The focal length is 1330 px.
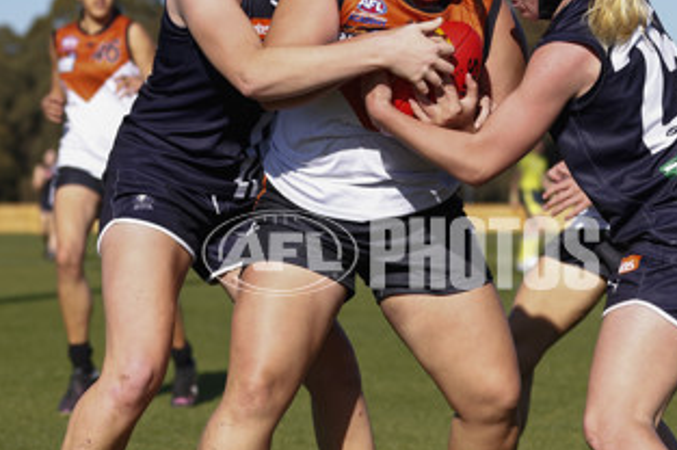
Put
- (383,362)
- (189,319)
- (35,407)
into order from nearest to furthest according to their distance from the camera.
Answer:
(35,407)
(383,362)
(189,319)

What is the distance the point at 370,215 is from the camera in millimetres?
4154

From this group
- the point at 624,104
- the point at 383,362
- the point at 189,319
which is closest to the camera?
the point at 624,104

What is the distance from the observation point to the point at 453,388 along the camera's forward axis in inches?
166

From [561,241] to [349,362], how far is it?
1119 millimetres

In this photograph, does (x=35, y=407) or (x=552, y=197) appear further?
(x=35, y=407)

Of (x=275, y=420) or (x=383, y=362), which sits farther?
(x=383, y=362)

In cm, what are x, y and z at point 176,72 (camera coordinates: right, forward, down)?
(-52, 437, -49)

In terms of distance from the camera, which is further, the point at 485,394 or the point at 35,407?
the point at 35,407

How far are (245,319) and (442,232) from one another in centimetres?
69

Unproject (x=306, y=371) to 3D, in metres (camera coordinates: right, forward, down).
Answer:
(-0.10, 4.13, 0.45)

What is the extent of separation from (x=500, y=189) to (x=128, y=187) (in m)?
76.0

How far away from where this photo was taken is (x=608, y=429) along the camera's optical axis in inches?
142

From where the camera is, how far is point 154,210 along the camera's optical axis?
14.2ft

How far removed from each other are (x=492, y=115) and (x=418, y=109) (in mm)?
221

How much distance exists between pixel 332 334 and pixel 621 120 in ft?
4.30

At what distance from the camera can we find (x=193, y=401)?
8.41 m

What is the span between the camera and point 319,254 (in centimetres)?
411

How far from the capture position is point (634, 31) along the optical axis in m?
3.69

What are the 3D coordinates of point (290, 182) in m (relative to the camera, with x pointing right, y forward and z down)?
(-0.15, 4.24, -0.13)

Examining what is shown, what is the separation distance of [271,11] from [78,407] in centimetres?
139

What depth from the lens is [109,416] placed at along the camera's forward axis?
4142 mm

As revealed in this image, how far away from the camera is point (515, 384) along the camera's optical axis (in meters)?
4.24
